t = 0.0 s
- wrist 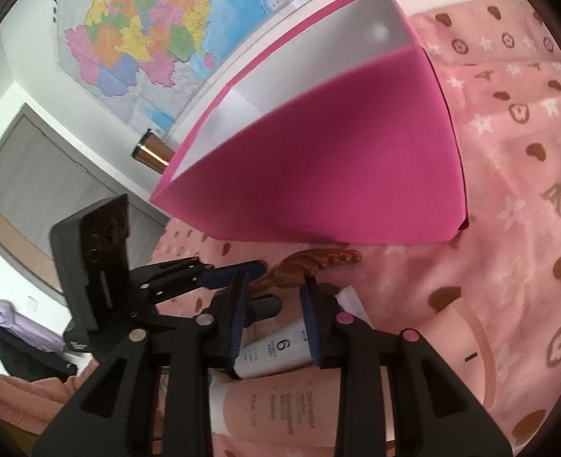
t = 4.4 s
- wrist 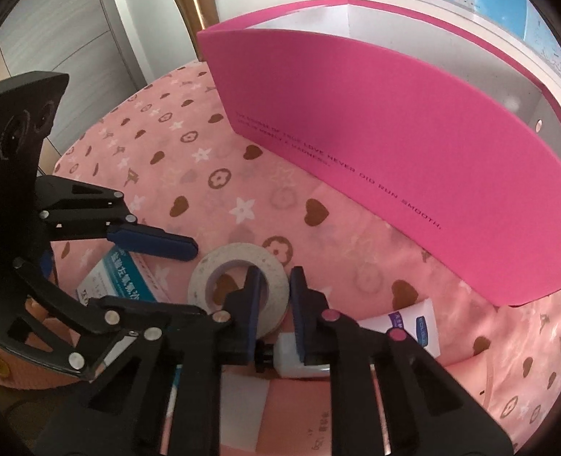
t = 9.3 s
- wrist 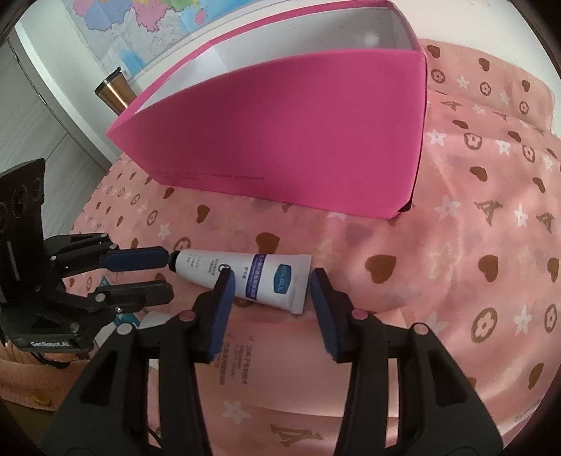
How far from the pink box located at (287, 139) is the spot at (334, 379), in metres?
0.117 m
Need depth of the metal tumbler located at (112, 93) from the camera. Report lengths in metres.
0.332 m
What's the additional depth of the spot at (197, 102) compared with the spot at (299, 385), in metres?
0.021 m
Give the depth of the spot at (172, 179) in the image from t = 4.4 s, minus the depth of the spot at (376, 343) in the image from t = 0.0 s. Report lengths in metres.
0.114 m
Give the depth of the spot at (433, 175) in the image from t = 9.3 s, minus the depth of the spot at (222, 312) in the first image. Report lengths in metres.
0.038 m
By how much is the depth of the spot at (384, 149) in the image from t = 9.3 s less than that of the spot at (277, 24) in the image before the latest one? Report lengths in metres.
0.069 m
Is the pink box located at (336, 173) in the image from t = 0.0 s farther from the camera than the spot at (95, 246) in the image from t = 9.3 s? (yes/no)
no
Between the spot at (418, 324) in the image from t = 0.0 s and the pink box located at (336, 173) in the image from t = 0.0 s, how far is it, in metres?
0.085 m
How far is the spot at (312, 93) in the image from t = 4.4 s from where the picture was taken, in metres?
0.100 m
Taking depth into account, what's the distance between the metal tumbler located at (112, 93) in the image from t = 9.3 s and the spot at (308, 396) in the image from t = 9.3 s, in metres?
0.600 m
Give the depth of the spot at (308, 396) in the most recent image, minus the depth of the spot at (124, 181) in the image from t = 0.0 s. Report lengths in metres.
-1.115 m
